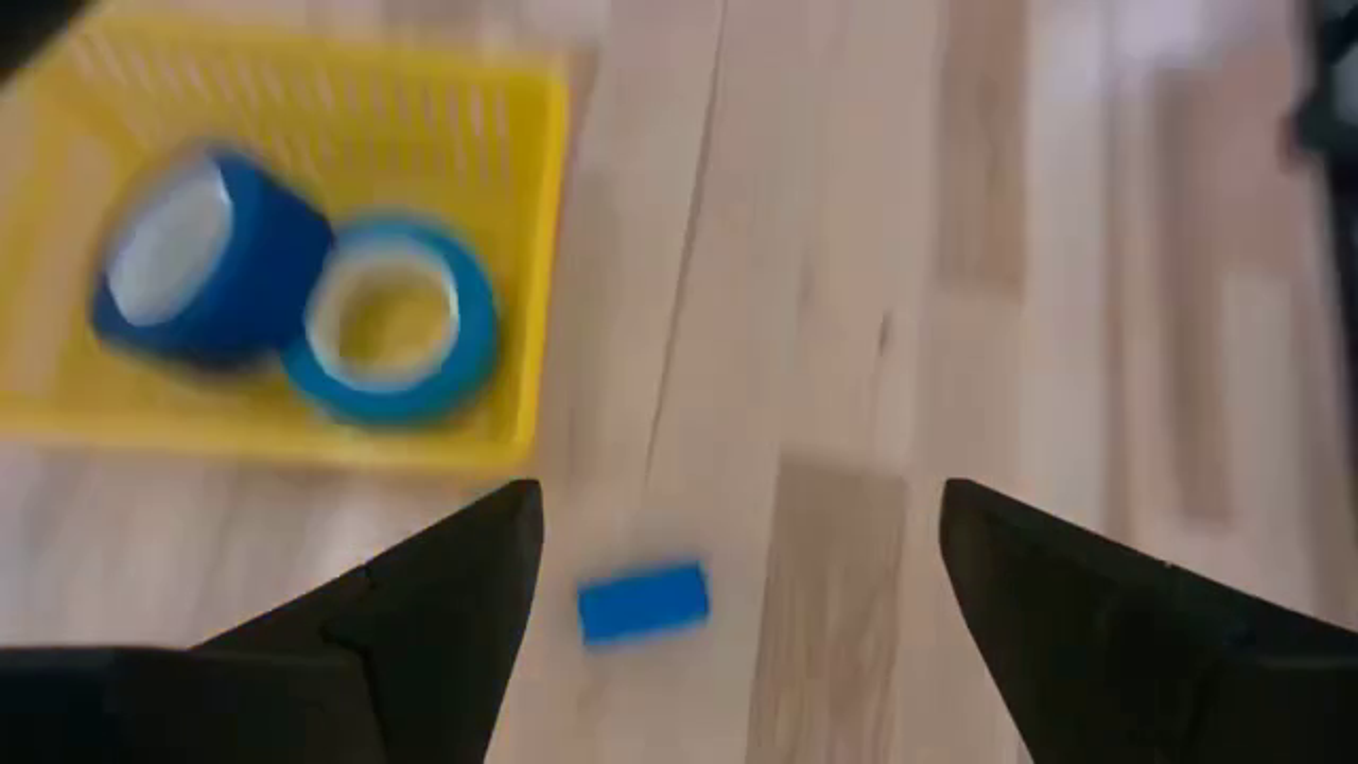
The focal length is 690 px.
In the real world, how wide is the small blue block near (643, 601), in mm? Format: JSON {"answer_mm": 17}
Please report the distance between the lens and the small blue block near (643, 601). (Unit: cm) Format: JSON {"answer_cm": 19.4}
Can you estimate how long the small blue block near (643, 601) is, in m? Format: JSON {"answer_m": 0.037}
